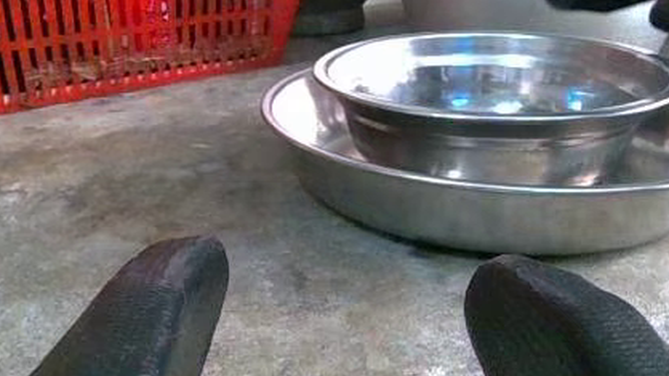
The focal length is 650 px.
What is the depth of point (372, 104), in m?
0.242
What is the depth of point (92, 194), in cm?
27.9
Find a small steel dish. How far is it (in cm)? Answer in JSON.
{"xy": [567, 128], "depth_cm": 22.0}
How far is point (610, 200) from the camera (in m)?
0.186
